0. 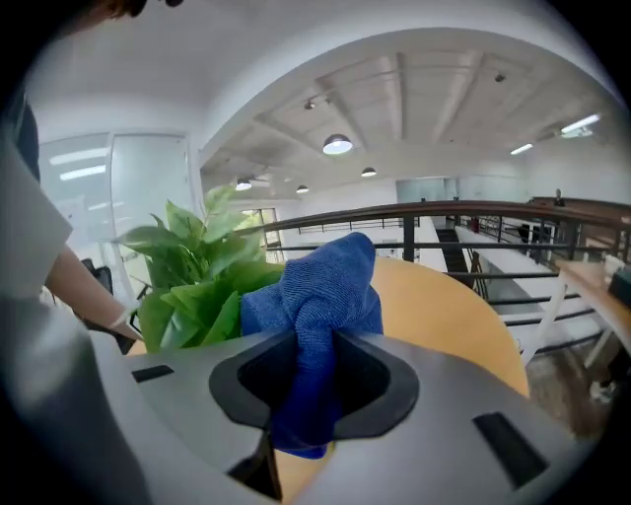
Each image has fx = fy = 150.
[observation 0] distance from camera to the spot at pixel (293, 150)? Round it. 14 ft.
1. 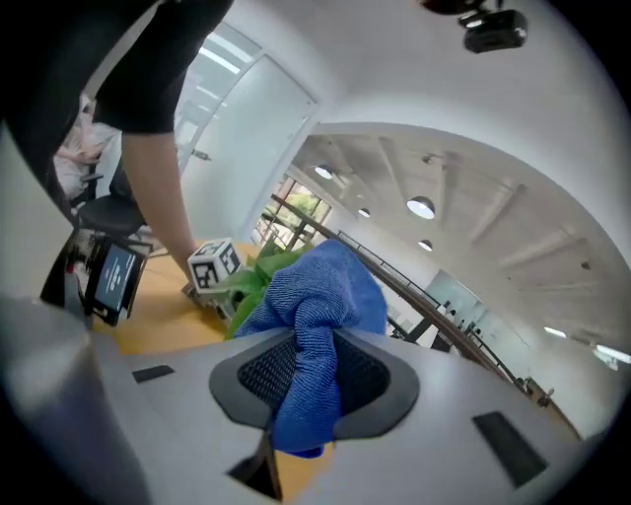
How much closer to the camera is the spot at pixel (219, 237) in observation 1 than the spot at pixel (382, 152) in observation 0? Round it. 10 ft.
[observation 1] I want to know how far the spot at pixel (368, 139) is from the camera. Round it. 10 ft.
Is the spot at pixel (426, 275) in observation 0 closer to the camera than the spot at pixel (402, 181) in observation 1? Yes.
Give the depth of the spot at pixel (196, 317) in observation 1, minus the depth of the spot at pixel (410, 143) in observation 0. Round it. -13 ft.
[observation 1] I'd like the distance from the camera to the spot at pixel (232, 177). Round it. 5 ft.
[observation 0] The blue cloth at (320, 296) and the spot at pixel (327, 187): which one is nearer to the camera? The blue cloth at (320, 296).
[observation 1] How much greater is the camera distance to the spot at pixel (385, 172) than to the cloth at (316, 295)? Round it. 13 ft.
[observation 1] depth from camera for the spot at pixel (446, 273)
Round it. 15 ft.
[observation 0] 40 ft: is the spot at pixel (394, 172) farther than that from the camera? No.
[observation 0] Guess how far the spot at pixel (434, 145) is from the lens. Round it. 13 ft.
